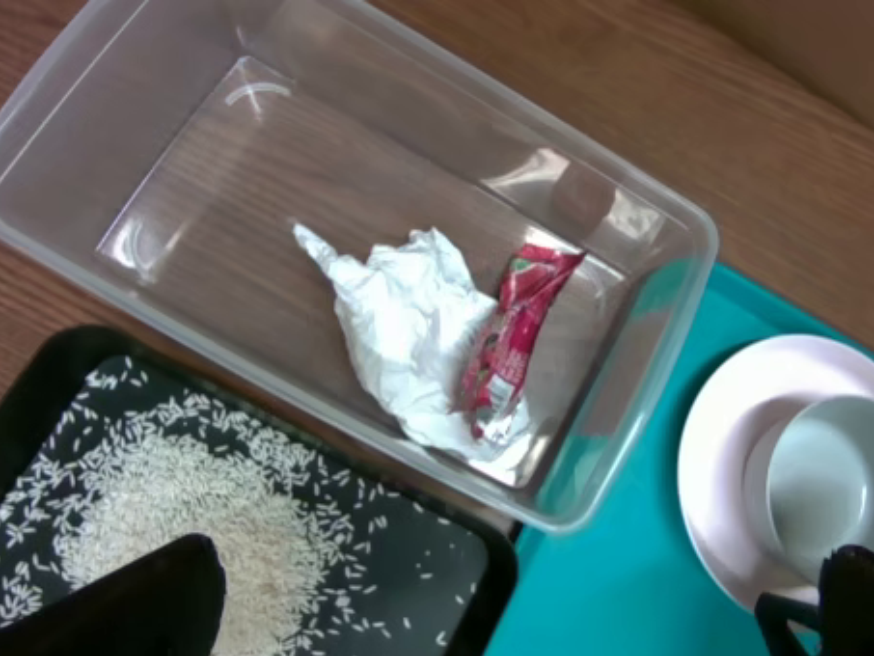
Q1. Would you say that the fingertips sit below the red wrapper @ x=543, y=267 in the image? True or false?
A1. True.

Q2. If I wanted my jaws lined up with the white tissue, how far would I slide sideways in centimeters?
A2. left 6.2

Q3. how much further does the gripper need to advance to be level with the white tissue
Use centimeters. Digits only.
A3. 24.9

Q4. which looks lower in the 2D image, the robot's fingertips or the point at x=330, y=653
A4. The point at x=330, y=653.

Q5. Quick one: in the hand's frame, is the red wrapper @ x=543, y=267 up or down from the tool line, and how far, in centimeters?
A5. down 5.4

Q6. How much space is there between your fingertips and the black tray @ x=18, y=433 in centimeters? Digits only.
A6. 35.2

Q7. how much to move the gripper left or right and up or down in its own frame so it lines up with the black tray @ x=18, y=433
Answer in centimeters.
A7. left 26.6; down 11.0

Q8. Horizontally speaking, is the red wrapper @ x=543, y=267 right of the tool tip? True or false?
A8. True.

